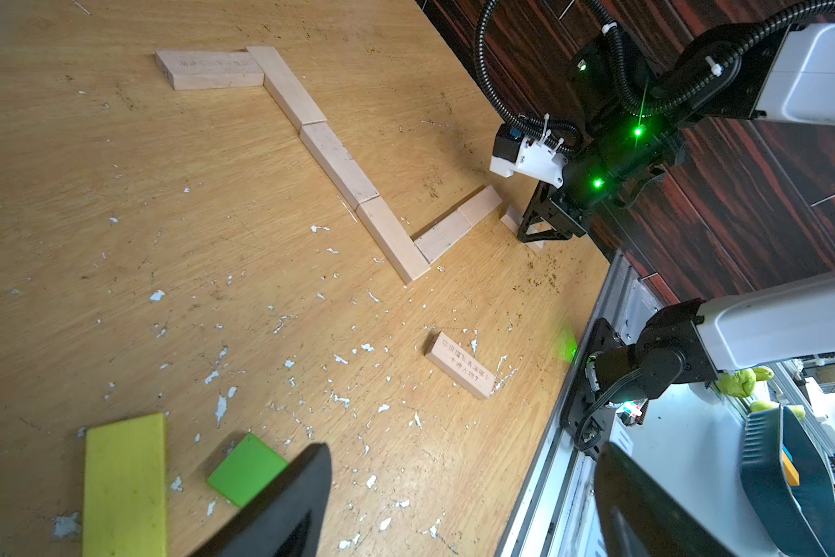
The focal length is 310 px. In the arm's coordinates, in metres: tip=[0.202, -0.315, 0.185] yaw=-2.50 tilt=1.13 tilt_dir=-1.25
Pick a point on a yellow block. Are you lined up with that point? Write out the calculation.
Yellow block: at (124, 481)
Going straight down, the gripper lands at: (316, 477)
Gap right in the picture: about -0.099 m
Gap up in the picture: about -0.004 m
Picture right, in the arm's axes = (cos(yaw), sin(yaw)) = (cos(-2.50), sin(-2.50)) = (-0.801, -0.598)
Picture up, in the arm's axes = (-sin(yaw), cos(yaw)) = (0.598, -0.801)
Move = gap right * picture right + gap up * picture up = -0.099 * (-0.801, -0.598) + (-0.004) * (0.598, -0.801) = (0.077, 0.062) m
Target = tip + move = (0.202, -0.315) + (0.077, 0.062) = (0.279, -0.253) m
Length of the move = sqrt(0.077^2 + 0.062^2) = 0.099 m
Lined up (within 0.02 m)? 0.099 >= 0.02, so no
